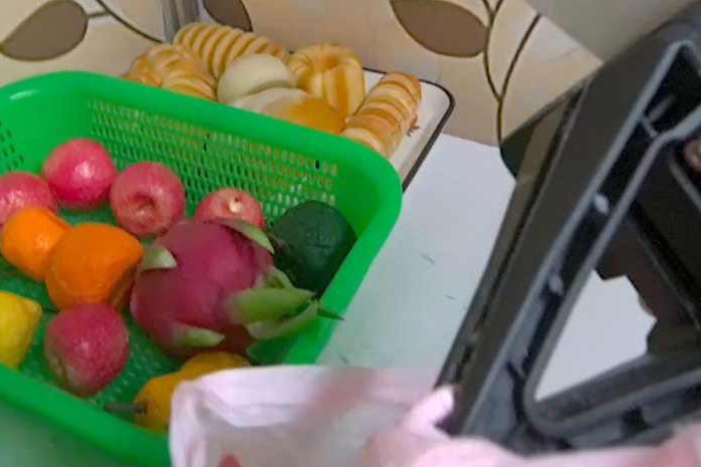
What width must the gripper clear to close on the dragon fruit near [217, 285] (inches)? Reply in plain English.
To grasp the dragon fruit near [217, 285], the gripper must open about 3.5 inches.

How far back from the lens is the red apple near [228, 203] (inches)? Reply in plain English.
The z-distance from the camera to the red apple near [228, 203] is 20.6 inches.

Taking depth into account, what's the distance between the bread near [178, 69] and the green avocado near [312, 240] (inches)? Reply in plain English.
The green avocado near [312, 240] lies at a distance from the bread near [178, 69] of about 12.2 inches.

